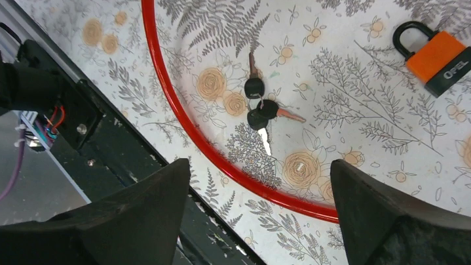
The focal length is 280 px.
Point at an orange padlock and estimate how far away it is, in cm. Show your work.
Location: (445, 59)
Edge pixels: (409, 21), (459, 78)
Span in the image = sqrt((459 - 409)^2 + (78 - 21)^2) = 76 px
True span ≈ 7.0 cm
Depth = focal length * true span / span in the image = 280 * 7.0 / 76 = 25.8 cm
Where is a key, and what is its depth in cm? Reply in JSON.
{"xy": [271, 111], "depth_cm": 31.0}
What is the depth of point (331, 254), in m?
0.29
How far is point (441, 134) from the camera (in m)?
0.26
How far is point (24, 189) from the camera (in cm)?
45.4
